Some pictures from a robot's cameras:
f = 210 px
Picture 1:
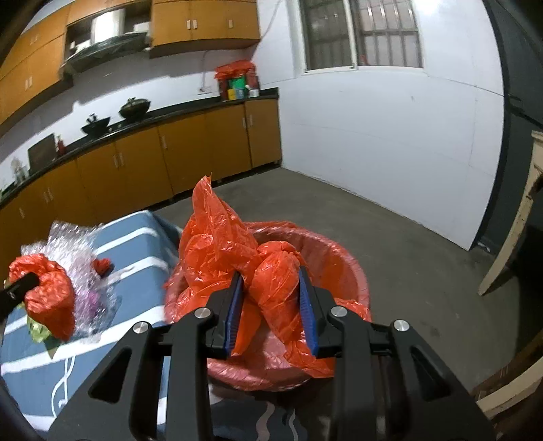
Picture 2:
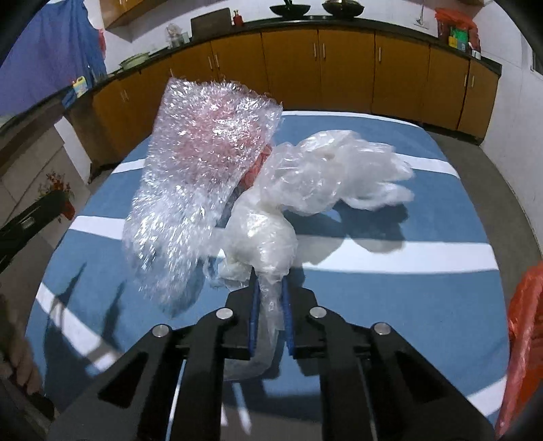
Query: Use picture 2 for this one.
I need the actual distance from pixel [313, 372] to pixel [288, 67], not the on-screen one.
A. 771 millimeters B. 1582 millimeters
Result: B
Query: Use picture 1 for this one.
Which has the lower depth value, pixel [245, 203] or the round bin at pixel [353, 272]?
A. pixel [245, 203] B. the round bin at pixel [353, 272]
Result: B
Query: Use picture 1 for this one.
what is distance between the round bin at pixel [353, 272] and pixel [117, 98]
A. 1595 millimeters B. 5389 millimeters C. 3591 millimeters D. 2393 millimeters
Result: D
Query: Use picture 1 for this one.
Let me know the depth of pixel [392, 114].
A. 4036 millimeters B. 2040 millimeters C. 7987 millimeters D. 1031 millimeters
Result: D
